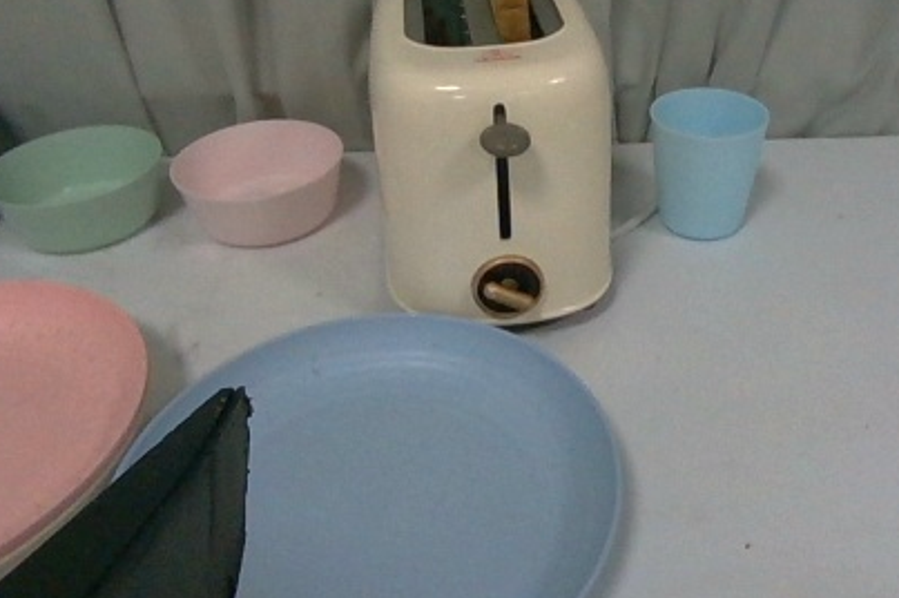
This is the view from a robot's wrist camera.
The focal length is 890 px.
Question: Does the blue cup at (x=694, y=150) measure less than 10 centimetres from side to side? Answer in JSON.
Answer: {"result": true}

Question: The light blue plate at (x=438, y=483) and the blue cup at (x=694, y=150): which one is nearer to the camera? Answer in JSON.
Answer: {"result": "light blue plate"}

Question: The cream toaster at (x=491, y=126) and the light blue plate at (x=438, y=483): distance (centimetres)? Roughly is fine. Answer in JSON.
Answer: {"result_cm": 17}

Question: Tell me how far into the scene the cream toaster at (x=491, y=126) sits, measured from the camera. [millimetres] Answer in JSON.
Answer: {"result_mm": 444}

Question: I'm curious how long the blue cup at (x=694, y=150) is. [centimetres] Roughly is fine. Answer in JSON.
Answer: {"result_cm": 10}

